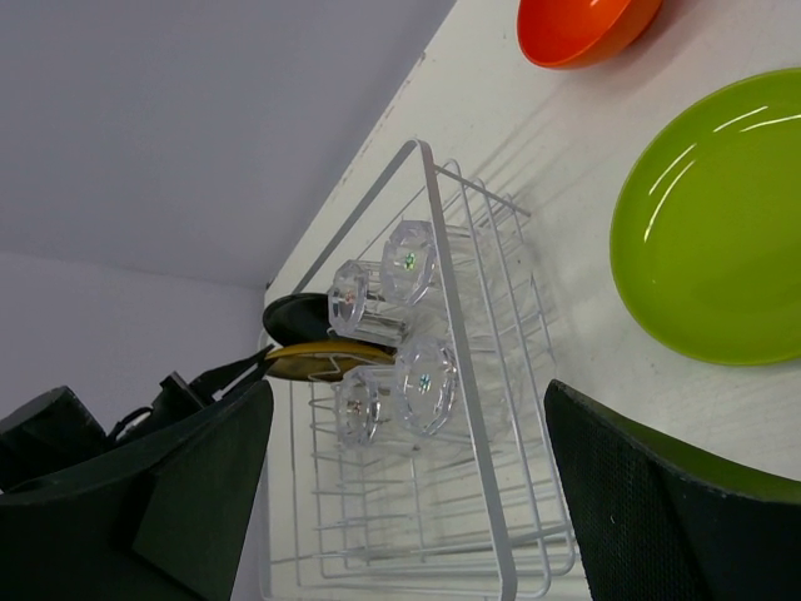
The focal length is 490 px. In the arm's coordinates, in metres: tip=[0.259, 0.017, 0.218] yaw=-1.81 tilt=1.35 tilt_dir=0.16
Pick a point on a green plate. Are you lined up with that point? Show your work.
Green plate: pixel (707, 213)
Going straight down, the gripper lands at: (754, 391)
Error right in the picture ≈ -0.006 m
Error up in the picture ≈ 0.099 m
Picture right, in the arm's axes = (cos(yaw), sin(yaw)) = (cos(-1.81), sin(-1.81)) = (-0.237, -0.972)
Picture up, in the arm's axes = (-sin(yaw), cos(yaw)) = (0.972, -0.237)
Move = error right × picture right + error up × picture up = -0.006 × (-0.237, -0.972) + 0.099 × (0.972, -0.237) = (0.098, -0.018) m
New position = tip + move = (0.259, 0.017) + (0.098, -0.018) = (0.357, -0.001) m
Length of the move = √(0.098² + (-0.018)²) = 0.100 m
Lined up (within 0.02 m)? 0.100 ≥ 0.02, so no
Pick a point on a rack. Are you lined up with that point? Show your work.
Rack: pixel (471, 522)
Going straight down, the gripper lands at: (754, 391)
Error right in the picture ≈ -0.236 m
Error up in the picture ≈ -0.098 m
Picture right, in the arm's axes = (cos(yaw), sin(yaw)) = (cos(-1.81), sin(-1.81)) = (-0.237, -0.972)
Picture up, in the arm's axes = (-sin(yaw), cos(yaw)) = (0.972, -0.237)
Move = error right × picture right + error up × picture up = -0.236 × (-0.237, -0.972) + (-0.098) × (0.972, -0.237) = (-0.039, 0.253) m
New position = tip + move = (0.259, 0.017) + (-0.039, 0.253) = (0.220, 0.270) m
Length of the move = √((-0.039)² + 0.253²) = 0.256 m
Lined up (within 0.02 m)? 0.256 ≥ 0.02, so no
